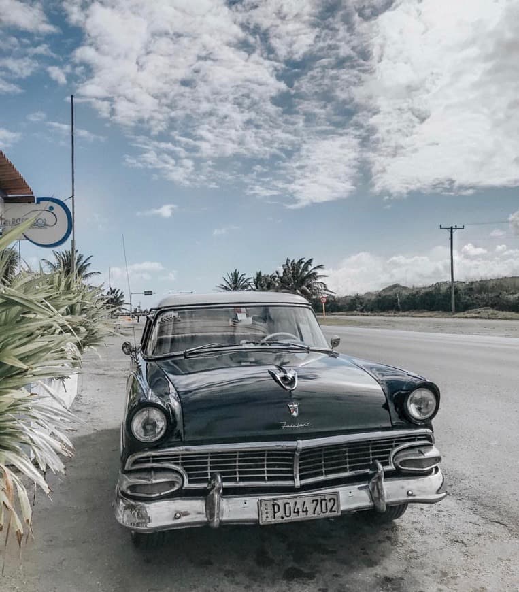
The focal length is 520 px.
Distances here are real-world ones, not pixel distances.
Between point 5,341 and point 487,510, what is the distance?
3.49 meters

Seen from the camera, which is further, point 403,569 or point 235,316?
point 235,316

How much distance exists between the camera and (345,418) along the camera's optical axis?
9.89 feet

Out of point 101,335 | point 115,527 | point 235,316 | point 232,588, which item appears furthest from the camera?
point 101,335

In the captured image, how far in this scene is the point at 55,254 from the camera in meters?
10.8

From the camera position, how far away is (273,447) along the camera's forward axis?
2.83 meters

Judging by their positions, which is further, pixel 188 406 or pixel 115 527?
pixel 115 527

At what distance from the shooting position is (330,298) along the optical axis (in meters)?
73.4

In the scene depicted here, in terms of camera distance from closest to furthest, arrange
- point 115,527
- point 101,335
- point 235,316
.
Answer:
1. point 115,527
2. point 235,316
3. point 101,335

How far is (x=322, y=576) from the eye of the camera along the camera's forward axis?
2852 millimetres

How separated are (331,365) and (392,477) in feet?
2.88

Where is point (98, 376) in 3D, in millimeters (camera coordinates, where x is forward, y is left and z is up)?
(10773, 3338, -1676)

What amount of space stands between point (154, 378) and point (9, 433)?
2.99 ft

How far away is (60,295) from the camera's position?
22.9 ft

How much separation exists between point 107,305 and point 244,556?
9634mm

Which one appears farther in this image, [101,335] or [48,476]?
[101,335]

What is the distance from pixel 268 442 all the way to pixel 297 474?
243 mm

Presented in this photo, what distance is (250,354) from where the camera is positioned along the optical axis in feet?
12.4

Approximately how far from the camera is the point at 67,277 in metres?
9.78

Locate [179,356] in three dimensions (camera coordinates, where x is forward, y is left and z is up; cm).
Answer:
(389, 60, -46)

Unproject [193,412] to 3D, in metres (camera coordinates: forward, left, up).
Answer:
(2.88, 0.37, -0.65)

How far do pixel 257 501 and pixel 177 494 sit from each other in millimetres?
426

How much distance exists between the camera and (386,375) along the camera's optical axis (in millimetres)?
3467
